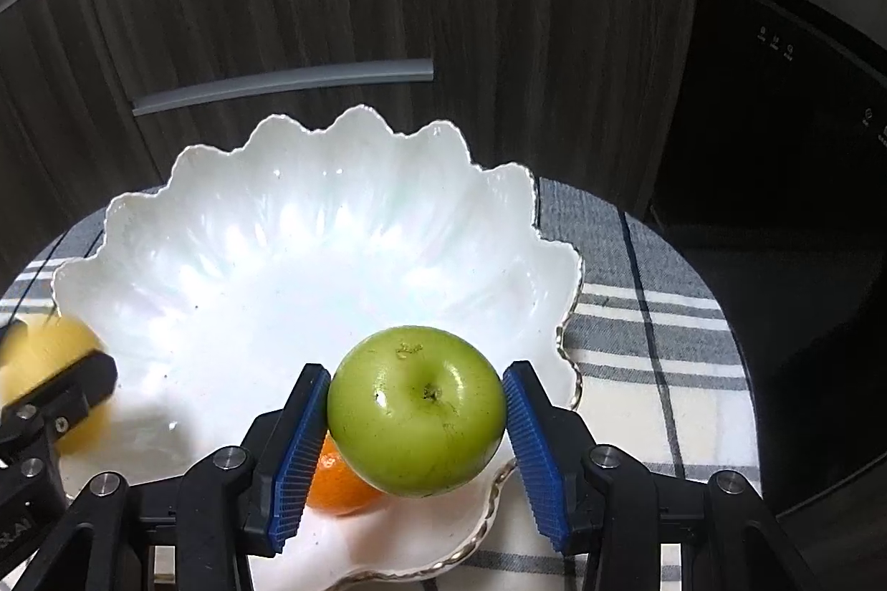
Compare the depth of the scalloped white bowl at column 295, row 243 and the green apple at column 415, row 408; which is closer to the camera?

green apple

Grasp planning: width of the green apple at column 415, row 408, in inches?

1.8

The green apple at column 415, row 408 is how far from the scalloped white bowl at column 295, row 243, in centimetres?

20.9

